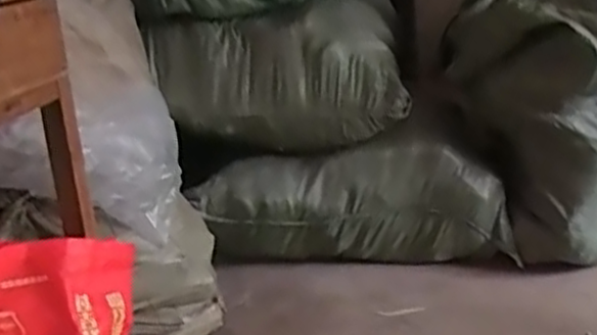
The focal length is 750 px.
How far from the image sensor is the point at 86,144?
134.2 cm

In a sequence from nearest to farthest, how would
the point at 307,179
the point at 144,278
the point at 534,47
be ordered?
the point at 144,278
the point at 534,47
the point at 307,179

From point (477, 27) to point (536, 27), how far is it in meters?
0.197

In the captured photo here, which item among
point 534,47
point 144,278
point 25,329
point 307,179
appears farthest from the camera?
point 307,179

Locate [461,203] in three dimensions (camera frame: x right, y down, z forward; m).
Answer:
(0.383, 0.085, 1.751)

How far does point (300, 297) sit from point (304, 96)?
45.8 centimetres

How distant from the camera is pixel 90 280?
1.265 meters

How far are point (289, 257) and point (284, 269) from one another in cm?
3.1

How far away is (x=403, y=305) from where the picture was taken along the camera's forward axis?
1678 millimetres

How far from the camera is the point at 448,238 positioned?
1.797 meters

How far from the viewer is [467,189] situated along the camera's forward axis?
1.733 metres

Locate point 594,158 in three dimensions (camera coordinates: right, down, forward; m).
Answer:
(0.645, -0.019, 1.614)

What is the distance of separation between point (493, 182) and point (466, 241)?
16.0 cm

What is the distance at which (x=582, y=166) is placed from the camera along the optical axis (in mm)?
1635

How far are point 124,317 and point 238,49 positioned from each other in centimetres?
69.0

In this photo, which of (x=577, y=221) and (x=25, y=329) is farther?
(x=577, y=221)

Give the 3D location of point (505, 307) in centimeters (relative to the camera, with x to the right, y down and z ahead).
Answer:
(46.2, 31.4, 165.6)

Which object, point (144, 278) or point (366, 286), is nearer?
point (144, 278)

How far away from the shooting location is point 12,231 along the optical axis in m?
1.319

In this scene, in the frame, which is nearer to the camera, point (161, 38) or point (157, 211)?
point (157, 211)

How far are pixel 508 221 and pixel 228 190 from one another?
671 mm

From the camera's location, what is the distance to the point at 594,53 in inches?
59.59

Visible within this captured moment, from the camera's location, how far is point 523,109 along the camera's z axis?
167.6 centimetres
